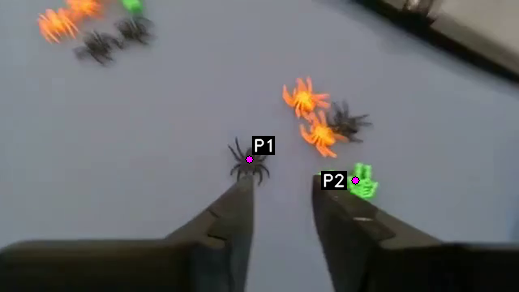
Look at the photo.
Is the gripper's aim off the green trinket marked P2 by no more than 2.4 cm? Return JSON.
{"estimate": false}
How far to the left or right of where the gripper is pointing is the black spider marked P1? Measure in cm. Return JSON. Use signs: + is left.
{"left_cm": 1.7}
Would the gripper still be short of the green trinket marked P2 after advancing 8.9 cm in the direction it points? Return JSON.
{"estimate": false}
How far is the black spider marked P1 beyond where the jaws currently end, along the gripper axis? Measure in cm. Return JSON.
{"estimate_cm": 7.0}
